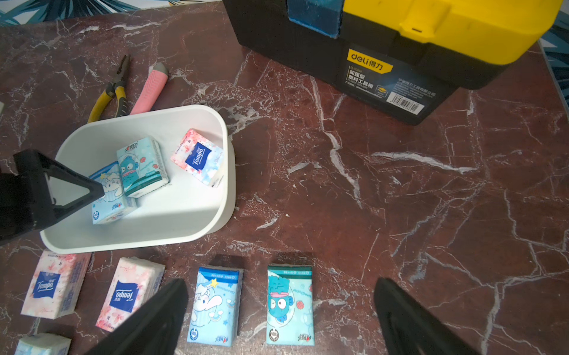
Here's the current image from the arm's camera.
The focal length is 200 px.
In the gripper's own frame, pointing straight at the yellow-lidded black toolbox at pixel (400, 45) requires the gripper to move up.
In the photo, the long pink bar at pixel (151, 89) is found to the left of the gripper.
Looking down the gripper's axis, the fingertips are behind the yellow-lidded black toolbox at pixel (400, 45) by 161 mm.
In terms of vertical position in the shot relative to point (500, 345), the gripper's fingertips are further up.
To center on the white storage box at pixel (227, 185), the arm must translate left.
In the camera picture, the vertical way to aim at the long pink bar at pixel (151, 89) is up.
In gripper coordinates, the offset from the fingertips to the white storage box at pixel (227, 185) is 62 mm to the left, 26 mm down and 139 mm forward.
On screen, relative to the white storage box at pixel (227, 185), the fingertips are lower.
